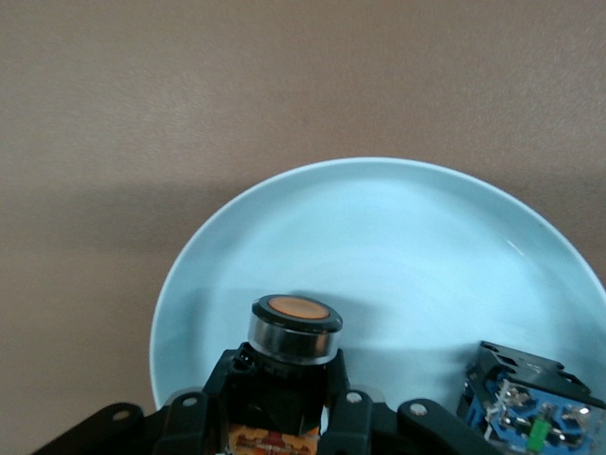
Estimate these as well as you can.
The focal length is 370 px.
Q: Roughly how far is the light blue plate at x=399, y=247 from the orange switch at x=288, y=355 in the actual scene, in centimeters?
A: 5.9 centimeters
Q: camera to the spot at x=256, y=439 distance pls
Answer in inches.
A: 5.0 inches
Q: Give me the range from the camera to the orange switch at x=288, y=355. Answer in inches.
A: 5.0 inches
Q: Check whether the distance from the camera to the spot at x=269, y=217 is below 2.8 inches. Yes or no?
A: no
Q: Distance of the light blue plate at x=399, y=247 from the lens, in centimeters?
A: 14.5 centimeters
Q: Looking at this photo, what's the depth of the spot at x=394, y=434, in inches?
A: 4.2 inches
